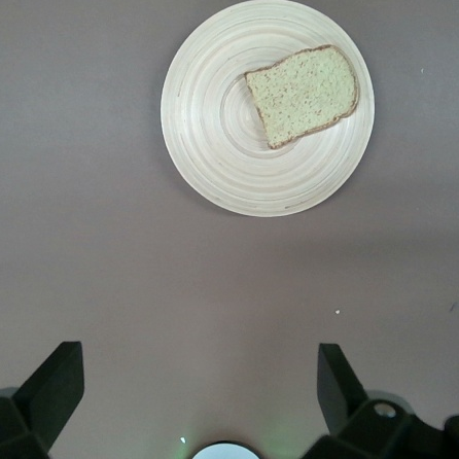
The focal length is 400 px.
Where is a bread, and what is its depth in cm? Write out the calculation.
Position in the image: (308, 91)
Edges: (258, 111), (354, 72)
Apparent span = sqrt((354 - 258)^2 + (111 - 72)^2) = 104 px
Real span ≈ 14.2 cm
Distance = focal length * real span / apparent span = 400 * 14.2 / 104 = 54.6 cm
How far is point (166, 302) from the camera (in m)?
0.67
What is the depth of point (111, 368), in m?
0.69
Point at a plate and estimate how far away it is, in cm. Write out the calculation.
Position in the image: (220, 154)
Edges: (219, 205), (316, 10)
Apparent span = sqrt((316 - 219)^2 + (205 - 10)^2) = 218 px
Real span ≈ 30.5 cm
Distance = focal length * real span / apparent span = 400 * 30.5 / 218 = 56.0 cm
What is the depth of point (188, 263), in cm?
65.6
